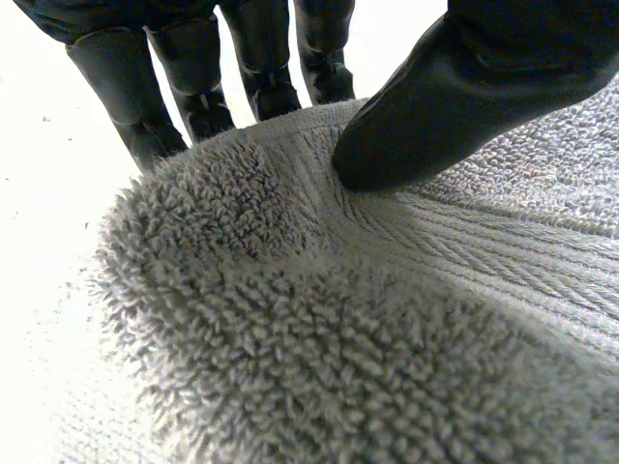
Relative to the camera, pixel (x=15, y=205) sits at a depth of 15 inches.
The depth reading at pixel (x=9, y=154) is 15 inches.
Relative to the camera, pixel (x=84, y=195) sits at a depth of 17 inches.
